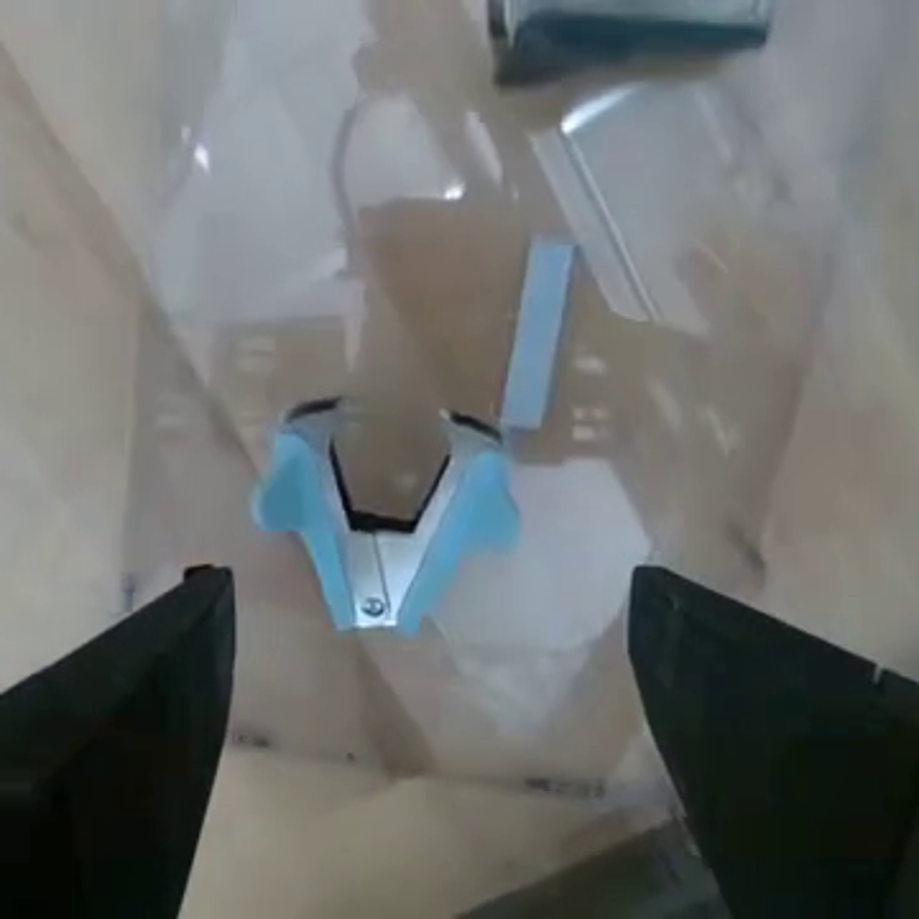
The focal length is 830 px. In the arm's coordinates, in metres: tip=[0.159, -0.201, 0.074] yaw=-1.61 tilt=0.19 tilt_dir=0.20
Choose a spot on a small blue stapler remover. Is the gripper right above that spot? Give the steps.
Small blue stapler remover: at (379, 529)
Going straight down, the gripper lands at: (428, 512)
Gap right in the image ≈ -0.010 m
Gap up in the image ≈ -0.004 m
Image right, in the arm's axes = (cos(yaw), sin(yaw)) = (cos(-1.61), sin(-1.61)) = (-0.039, -0.999)
Image up, in the arm's axes = (-sin(yaw), cos(yaw)) = (0.999, -0.039)
Move = gap right × image right + gap up × image up = -0.010 × (-0.039, -0.999) + (-0.004) × (0.999, -0.039) = (-0.004, 0.010) m
Target = tip + move = (0.159, -0.201) + (-0.004, 0.010) = (0.155, -0.191) m
Distance to move = √((-0.004)² + 0.010²) = 0.011 m
Lined up (within 0.02 m)? 0.011 < 0.02, so yes
